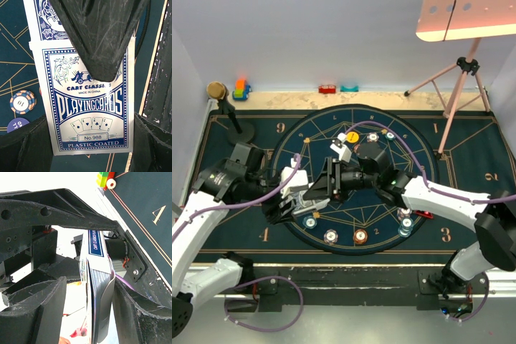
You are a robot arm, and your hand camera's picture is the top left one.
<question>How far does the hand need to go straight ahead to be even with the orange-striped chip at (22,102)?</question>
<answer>3.5 inches</answer>
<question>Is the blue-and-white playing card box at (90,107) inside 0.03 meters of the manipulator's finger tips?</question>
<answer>nope</answer>
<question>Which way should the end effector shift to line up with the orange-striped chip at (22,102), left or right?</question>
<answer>left</answer>
